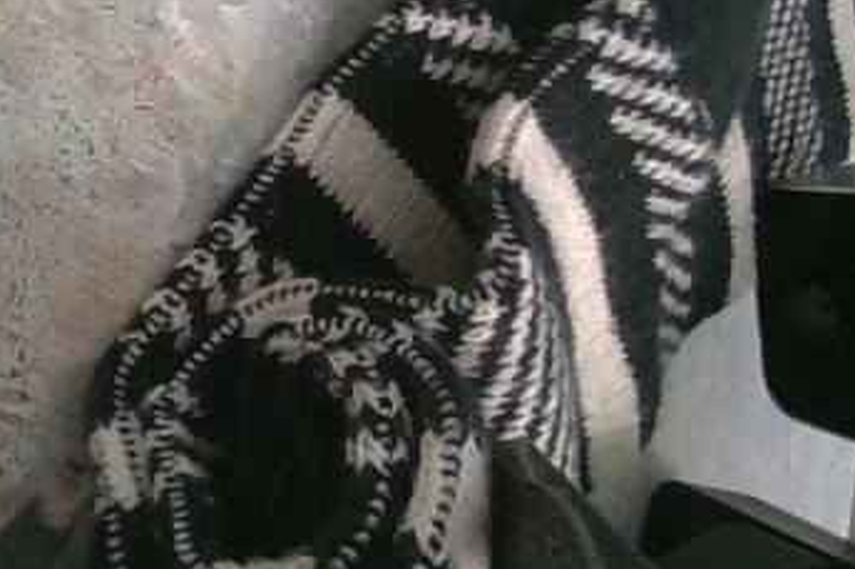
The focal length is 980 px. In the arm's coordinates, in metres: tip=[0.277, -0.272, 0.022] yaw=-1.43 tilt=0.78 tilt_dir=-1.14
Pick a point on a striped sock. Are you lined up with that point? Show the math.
Striped sock: at (592, 135)
Where the gripper would land if lowered straight down: (304, 498)
Offset right in the image ≈ 0.039 m
Offset up in the image ≈ 0.031 m
Image right, in the arm's axes = (cos(yaw), sin(yaw)) = (cos(-1.43), sin(-1.43)) = (0.140, -0.990)
Image up, in the arm's axes = (-sin(yaw), cos(yaw)) = (0.990, 0.140)
Move = offset right × image right + offset up × image up = 0.039 × (0.140, -0.990) + 0.031 × (0.990, 0.140) = (0.036, -0.034) m
Target = tip + move = (0.277, -0.272) + (0.036, -0.034) = (0.313, -0.306) m
Distance to move = √(0.036² + (-0.034)²) = 0.050 m
Lined up (within 0.02 m)? 0.050 ≥ 0.02, so no
